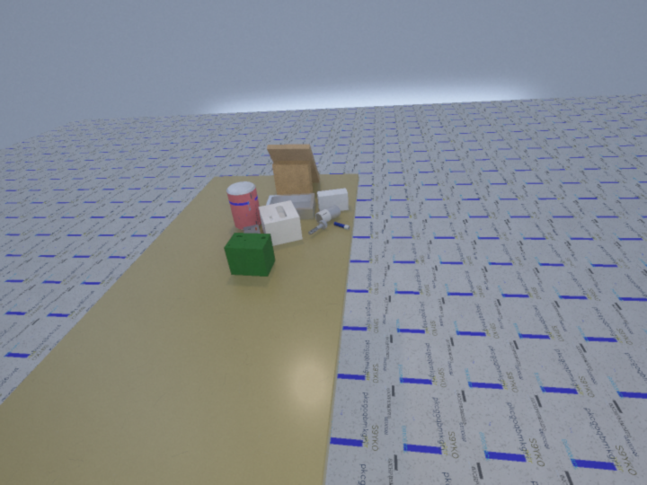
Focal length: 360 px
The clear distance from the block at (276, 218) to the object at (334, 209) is 5.4 cm.
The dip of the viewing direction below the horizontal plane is 33°.
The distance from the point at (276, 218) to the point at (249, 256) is 14.1 cm.
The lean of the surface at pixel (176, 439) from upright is 90°.
